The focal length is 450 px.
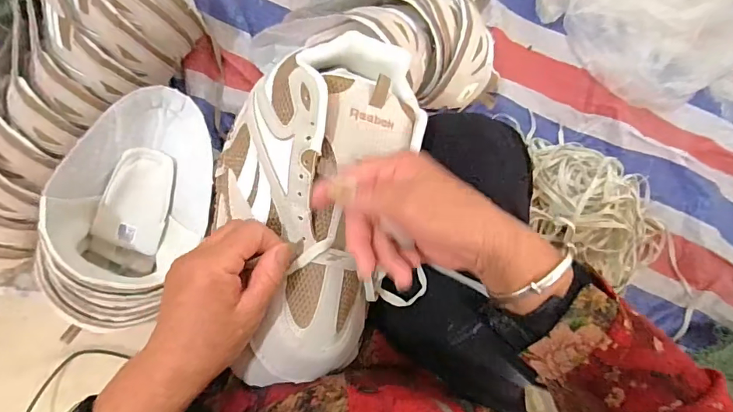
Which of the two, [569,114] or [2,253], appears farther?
[569,114]

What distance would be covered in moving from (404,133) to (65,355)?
641 millimetres

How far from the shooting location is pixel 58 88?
1.811 ft

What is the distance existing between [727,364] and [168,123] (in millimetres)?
883

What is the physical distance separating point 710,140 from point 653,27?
0.25 metres

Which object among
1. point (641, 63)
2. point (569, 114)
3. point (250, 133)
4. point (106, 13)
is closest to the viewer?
point (250, 133)

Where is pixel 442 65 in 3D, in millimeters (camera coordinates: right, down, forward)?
(108, -200, 635)

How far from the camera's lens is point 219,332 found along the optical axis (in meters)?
0.28

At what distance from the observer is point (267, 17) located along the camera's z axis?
726 mm

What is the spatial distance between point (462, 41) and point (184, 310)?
510 millimetres

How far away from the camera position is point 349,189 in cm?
30.2

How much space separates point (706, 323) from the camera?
2.531 feet

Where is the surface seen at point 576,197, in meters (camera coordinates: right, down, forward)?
(0.311, -0.012, 0.661)

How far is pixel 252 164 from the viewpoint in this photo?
0.35 meters

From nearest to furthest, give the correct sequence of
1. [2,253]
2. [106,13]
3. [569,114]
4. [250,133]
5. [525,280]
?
[525,280] < [250,133] < [106,13] < [2,253] < [569,114]

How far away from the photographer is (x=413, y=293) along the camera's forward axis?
0.38 metres

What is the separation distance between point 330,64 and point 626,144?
0.61m

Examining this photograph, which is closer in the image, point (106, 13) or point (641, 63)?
point (106, 13)

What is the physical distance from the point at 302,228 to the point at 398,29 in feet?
1.22

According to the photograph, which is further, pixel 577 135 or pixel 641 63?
pixel 577 135

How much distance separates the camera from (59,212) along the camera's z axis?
530 mm

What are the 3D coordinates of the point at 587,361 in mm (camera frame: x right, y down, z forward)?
(138, 97, 279)

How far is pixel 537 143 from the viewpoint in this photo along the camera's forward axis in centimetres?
76.3
